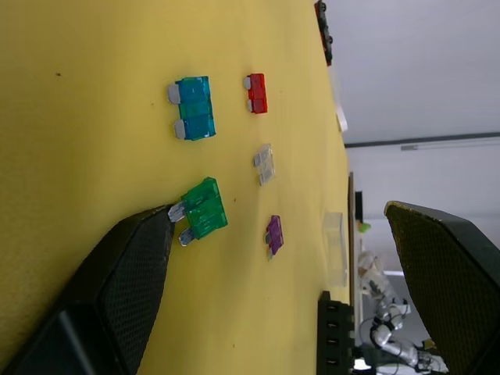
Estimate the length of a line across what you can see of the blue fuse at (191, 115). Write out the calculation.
True size ≈ 1.9 cm
Opposite edges: (186, 77), (195, 140)
Apparent size = sqrt((195 - 186)^2 + (140 - 77)^2) = 64 px
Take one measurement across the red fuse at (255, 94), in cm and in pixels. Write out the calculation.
True size ≈ 1.9 cm
Opposite edges: (253, 73), (257, 113)
Apparent size = sqrt((257 - 253)^2 + (113 - 73)^2) = 40 px
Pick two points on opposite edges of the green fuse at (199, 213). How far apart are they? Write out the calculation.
True size ≈ 1.5 cm
Opposite edges: (189, 191), (208, 234)
Apparent size = sqrt((208 - 189)^2 + (234 - 191)^2) = 47 px
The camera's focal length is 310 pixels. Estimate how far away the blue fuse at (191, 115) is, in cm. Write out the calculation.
Depth = focal length * true size / apparent size = 310 * 1.9 / 64 = 9.2 cm
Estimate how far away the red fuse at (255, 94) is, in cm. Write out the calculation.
Depth = focal length * true size / apparent size = 310 * 1.9 / 40 = 14.7 cm
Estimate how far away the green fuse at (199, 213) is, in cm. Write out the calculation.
Depth = focal length * true size / apparent size = 310 * 1.5 / 47 = 9.9 cm
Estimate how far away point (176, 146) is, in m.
0.097
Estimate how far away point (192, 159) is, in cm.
10.4
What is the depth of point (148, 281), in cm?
7.1
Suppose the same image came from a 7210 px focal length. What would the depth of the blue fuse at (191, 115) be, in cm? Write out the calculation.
Depth = focal length * true size / apparent size = 7210 * 1.9 / 64 = 214.0 cm
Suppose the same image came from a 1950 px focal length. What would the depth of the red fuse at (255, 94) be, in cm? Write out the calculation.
Depth = focal length * true size / apparent size = 1950 * 1.9 / 40 = 92.6 cm
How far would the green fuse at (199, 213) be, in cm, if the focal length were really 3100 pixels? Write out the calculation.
Depth = focal length * true size / apparent size = 3100 * 1.5 / 47 = 98.9 cm
